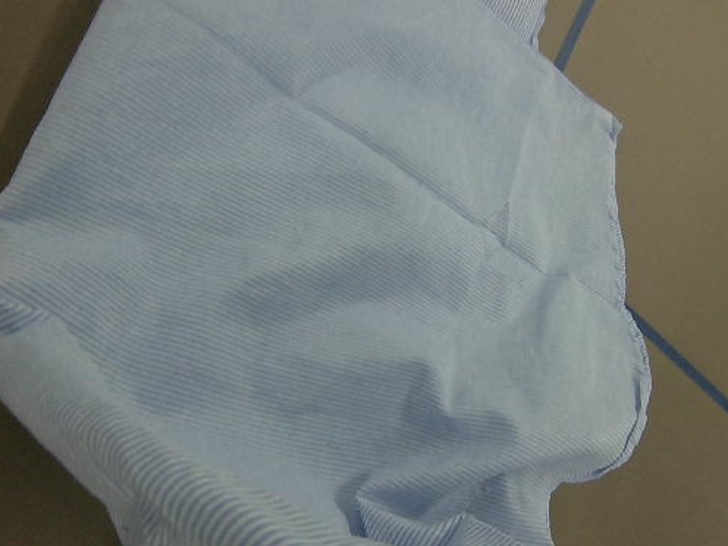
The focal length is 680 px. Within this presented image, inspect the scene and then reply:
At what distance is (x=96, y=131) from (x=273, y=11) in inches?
4.49

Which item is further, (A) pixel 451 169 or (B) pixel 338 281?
(A) pixel 451 169

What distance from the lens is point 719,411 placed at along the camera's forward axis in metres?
0.543

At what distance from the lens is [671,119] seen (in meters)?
0.544

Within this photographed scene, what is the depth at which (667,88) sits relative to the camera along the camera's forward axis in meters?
0.546

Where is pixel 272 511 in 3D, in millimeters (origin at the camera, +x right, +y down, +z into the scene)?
(-26, 67, 192)

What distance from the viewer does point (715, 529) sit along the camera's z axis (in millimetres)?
529

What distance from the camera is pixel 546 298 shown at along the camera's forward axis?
17.53 inches

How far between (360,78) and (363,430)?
0.193 m

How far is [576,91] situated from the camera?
0.473m

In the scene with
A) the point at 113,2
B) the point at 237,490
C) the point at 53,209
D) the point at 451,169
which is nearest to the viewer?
the point at 237,490

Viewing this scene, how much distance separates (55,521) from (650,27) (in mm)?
533

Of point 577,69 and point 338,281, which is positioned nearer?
point 338,281

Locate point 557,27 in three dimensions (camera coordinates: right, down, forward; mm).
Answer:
(137, -175, 481)

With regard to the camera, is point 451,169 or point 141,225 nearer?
point 141,225

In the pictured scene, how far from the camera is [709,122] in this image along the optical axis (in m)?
0.573

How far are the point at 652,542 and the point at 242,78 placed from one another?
423 millimetres

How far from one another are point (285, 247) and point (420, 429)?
125 mm

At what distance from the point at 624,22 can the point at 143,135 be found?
39.0 centimetres

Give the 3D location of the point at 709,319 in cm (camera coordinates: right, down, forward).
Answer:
(28.0, 3.7, 54.6)

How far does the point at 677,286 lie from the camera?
527mm

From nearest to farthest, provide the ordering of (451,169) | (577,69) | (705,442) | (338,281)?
(338,281) < (451,169) < (577,69) < (705,442)

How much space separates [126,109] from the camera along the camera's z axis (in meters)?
0.315
